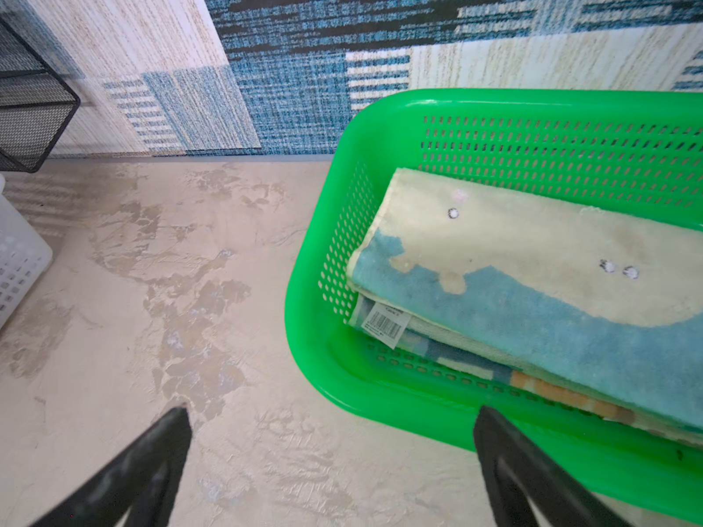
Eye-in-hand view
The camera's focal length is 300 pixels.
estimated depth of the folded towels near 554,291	22.7 cm
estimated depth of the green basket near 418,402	16.7 cm
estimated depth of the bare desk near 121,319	31.5 cm
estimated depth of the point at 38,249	34.0 cm
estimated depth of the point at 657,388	19.1 cm
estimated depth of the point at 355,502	22.4 cm
